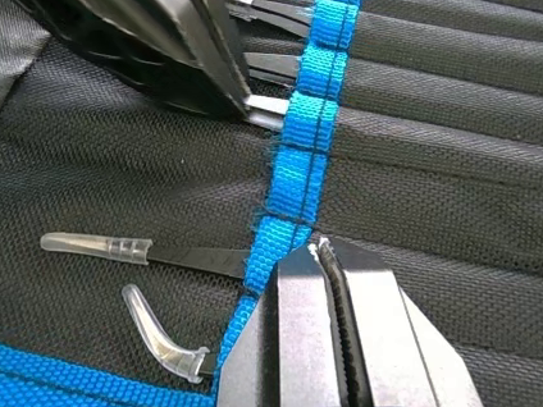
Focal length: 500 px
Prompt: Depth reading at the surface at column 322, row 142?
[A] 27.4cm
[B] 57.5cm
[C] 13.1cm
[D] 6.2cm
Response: C

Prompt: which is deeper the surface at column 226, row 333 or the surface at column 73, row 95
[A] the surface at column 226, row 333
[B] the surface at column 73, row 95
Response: B

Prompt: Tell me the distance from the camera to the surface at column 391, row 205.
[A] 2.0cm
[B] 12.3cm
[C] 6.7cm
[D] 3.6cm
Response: B

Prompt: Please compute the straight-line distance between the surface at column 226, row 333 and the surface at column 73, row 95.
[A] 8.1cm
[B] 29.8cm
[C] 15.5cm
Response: A

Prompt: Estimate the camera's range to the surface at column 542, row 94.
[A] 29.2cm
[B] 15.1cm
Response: B

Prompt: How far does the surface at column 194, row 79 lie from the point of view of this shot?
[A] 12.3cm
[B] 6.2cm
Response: A

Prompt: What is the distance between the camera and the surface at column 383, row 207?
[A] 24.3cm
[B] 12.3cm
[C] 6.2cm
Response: B

